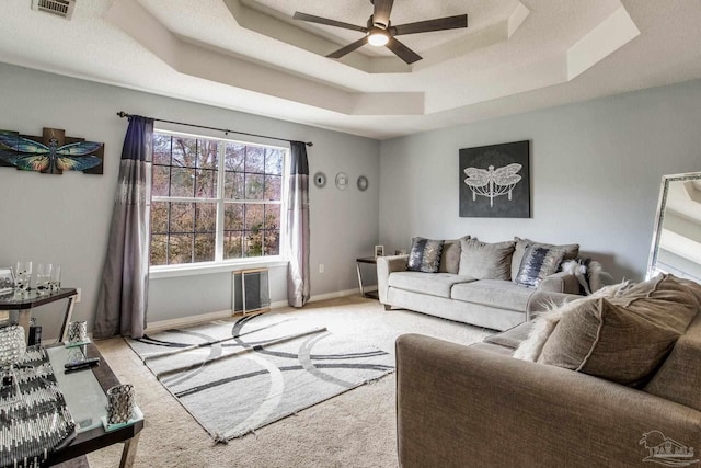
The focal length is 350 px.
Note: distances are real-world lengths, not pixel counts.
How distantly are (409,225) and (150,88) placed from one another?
3694 millimetres

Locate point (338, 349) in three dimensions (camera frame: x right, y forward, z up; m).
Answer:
(-0.10, 3.14, -1.02)

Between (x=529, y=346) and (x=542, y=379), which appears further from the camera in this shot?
(x=529, y=346)

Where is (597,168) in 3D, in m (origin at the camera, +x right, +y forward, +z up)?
(2.58, 3.69, 0.69)

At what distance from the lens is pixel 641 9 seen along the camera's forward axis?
81.4 inches

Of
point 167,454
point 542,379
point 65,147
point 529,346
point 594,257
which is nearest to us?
point 542,379

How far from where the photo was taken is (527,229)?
421 cm

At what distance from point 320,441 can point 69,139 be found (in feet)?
10.9

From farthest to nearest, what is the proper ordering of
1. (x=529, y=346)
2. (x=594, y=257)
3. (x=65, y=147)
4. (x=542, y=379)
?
(x=594, y=257) > (x=65, y=147) > (x=529, y=346) > (x=542, y=379)

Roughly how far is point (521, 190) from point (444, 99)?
1.42m

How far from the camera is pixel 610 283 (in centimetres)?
334

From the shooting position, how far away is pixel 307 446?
1.79 m

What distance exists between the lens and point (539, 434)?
107 cm

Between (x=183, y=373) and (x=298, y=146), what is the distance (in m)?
3.01

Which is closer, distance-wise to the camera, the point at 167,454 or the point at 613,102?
the point at 167,454

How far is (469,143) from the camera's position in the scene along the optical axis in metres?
4.69

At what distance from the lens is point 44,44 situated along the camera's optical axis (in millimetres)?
2605

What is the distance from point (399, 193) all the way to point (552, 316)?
4.27 m

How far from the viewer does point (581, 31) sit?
9.08 ft

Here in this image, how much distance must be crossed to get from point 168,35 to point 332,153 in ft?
8.50

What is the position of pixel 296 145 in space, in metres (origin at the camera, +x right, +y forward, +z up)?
(-0.71, 4.62, 1.16)

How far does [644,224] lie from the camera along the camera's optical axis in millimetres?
3387

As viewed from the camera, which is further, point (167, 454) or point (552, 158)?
point (552, 158)
